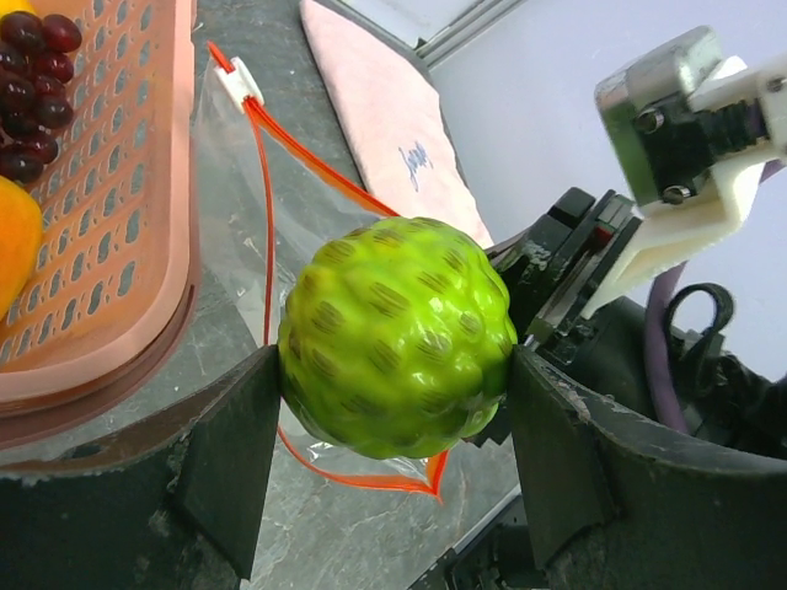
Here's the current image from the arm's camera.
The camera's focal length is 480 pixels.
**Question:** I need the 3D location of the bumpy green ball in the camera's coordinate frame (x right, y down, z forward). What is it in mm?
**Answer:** -1, 10, 120

